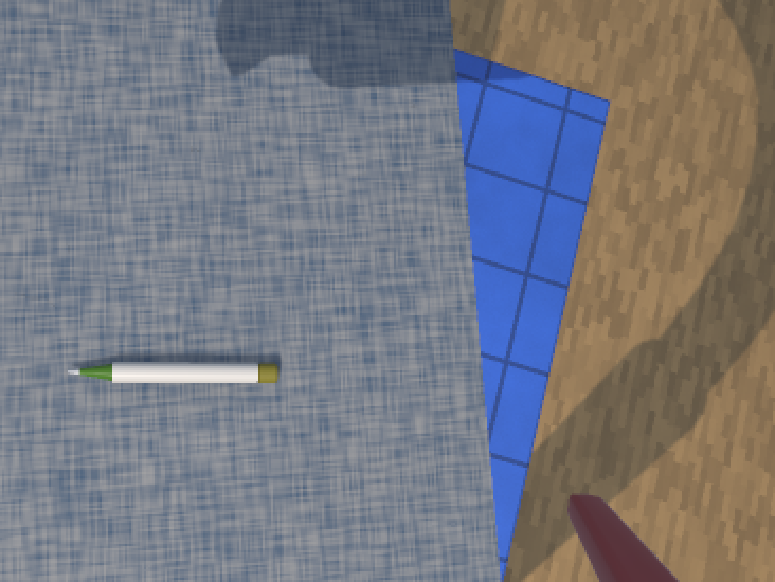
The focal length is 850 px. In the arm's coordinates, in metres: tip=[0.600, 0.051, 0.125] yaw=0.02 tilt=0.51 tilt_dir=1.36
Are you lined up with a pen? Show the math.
Pen: at (183, 373)
Spot straight below the gripper: (209, 414)
Gap right in the image ≈ -0.012 m
Gap up in the image ≈ 0.017 m
Image right, in the arm's axes = (cos(yaw), sin(yaw)) = (cos(0.02), sin(0.02)) = (1.000, 0.020)
Image up, in the arm's axes = (-sin(yaw), cos(yaw)) = (-0.020, 1.000)
Move = gap right * image right + gap up * image up = -0.012 * (1.000, 0.020) + 0.017 * (-0.020, 1.000) = (-0.012, 0.017) m
New position = tip + move = (0.600, 0.051) + (-0.012, 0.017) = (0.588, 0.068) m
Length of the move = sqrt((-0.012)^2 + 0.017^2) = 0.021 m
Lined up (within 0.02 m)? 0.021 >= 0.02, so no
